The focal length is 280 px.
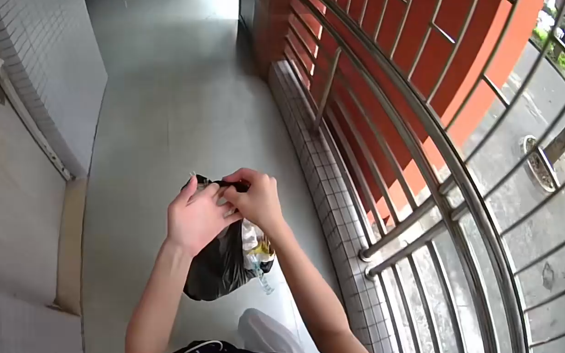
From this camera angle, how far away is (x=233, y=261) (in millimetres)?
555

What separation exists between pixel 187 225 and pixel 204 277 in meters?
0.265

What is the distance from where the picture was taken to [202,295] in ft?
2.139

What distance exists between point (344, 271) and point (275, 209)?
121.0 centimetres

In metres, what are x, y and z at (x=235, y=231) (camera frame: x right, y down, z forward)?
(-0.084, 0.102, 0.504)

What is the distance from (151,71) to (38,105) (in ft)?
3.992

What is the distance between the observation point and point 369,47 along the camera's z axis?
1.117m

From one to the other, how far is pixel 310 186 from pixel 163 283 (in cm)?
150.7

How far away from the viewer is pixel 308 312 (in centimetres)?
40.9

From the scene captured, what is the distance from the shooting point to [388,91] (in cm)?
110.9

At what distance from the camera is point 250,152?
6.834 feet

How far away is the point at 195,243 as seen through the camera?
39.0 centimetres

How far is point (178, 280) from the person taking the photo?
38.0 centimetres

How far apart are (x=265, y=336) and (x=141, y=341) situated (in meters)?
0.417

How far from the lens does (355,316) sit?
1376 millimetres

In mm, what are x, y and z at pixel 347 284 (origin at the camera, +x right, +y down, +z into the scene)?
(374, 593, 1451)

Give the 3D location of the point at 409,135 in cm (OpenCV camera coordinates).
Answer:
(51.1, -14.5, 104.3)
